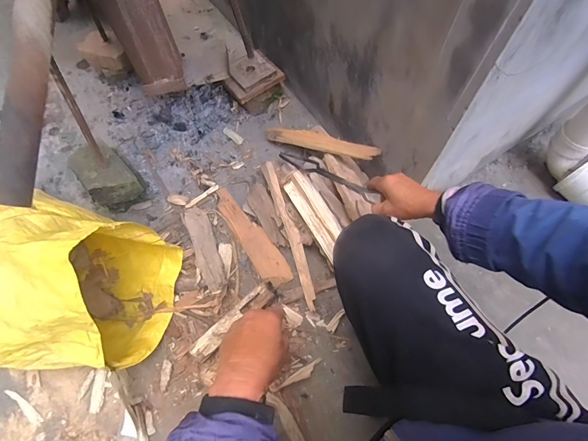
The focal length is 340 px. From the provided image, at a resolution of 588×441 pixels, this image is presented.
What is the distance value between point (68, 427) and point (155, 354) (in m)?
0.182

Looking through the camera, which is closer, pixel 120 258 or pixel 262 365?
pixel 262 365

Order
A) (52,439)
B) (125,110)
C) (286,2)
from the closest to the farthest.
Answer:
(52,439) < (286,2) < (125,110)

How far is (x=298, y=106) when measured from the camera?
0.945 m

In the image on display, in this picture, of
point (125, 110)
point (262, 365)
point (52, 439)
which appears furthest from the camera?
point (125, 110)

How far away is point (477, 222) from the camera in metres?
0.381

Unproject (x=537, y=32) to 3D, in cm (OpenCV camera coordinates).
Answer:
(29.8, -22.9, 41.8)

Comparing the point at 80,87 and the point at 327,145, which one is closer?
the point at 327,145

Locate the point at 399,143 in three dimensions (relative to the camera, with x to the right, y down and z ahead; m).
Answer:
(0.204, -0.148, 0.663)

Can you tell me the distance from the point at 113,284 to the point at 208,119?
49.0 cm

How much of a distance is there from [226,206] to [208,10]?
2.517 feet

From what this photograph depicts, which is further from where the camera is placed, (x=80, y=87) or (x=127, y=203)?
(x=80, y=87)

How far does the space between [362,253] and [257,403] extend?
18.5 cm

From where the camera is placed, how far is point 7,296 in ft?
1.744

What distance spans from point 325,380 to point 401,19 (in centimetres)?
64.4

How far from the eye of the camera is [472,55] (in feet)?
1.425

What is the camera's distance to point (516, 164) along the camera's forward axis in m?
0.910

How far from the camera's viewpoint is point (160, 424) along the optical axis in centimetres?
64.5

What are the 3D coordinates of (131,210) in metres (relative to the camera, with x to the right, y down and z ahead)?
(-0.400, -0.024, 0.843)

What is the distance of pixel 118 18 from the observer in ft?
2.177

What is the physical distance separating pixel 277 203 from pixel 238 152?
232 millimetres

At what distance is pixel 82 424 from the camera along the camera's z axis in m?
0.636

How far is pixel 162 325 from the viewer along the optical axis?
72.1cm
